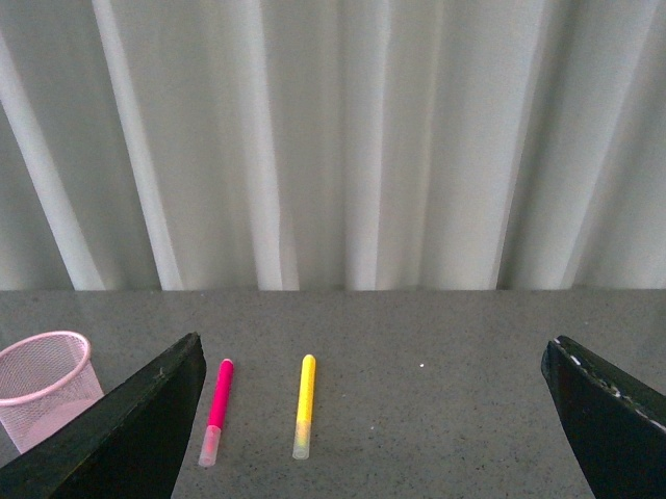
**Would a 10 cm advance of the TCP along its approach vector fall short of the pink pen? Answer yes or no.**
Yes.

**how much to move the arm left or right and up or down so it lines up with the pink pen**
Left 12.9 cm, down 28.6 cm.

